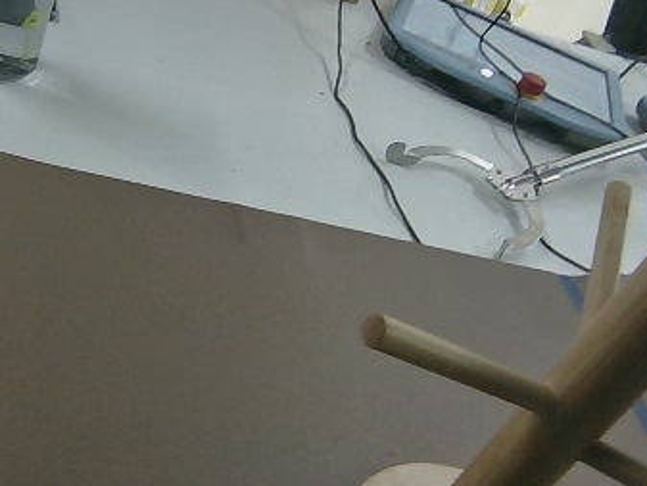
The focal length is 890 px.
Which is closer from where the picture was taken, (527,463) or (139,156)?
(527,463)

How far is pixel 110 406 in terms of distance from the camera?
0.38 meters

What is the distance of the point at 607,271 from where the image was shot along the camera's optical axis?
0.31 meters

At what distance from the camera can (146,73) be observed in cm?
79.6

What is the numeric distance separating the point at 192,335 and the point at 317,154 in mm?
404

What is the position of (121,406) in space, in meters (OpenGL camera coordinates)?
(-0.087, -0.070, -0.381)

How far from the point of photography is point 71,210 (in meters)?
0.46

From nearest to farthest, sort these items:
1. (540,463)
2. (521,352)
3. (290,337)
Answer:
(540,463) → (290,337) → (521,352)

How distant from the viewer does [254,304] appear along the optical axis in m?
0.46

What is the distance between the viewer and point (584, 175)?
1.01 metres

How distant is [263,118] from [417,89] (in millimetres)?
251

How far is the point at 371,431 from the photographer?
1.419 feet

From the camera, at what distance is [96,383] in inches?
15.12

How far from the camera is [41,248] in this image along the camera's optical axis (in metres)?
0.43

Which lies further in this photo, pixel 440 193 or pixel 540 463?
pixel 440 193

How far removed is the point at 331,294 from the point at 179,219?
9.4 centimetres

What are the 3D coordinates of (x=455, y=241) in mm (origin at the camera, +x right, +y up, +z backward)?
(114, 2, -795)

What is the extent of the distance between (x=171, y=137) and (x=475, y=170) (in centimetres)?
32.8

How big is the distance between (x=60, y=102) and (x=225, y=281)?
31.8cm

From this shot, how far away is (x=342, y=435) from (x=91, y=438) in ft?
0.40

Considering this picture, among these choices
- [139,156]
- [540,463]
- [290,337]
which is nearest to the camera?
[540,463]

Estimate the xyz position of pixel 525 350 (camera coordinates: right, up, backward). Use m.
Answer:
(0.115, -0.062, -0.536)

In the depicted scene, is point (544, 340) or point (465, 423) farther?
point (544, 340)
